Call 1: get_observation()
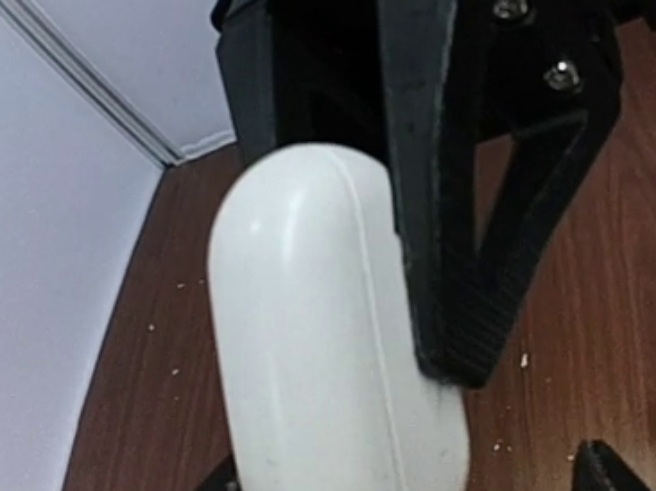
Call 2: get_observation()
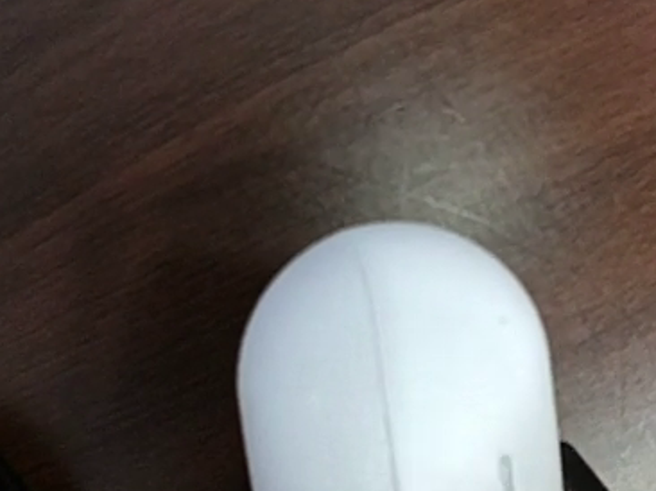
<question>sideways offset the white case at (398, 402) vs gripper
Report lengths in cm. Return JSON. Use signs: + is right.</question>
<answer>{"right_cm": -0.3}</answer>
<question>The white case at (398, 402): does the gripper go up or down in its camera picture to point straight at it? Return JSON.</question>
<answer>{"result": "up"}</answer>
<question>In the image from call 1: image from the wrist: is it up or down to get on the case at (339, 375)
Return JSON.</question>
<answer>{"result": "up"}</answer>
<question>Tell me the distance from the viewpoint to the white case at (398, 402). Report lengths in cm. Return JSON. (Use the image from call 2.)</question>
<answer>{"result_cm": 6.7}</answer>
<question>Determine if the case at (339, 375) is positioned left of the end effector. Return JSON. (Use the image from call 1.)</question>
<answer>{"result": true}</answer>
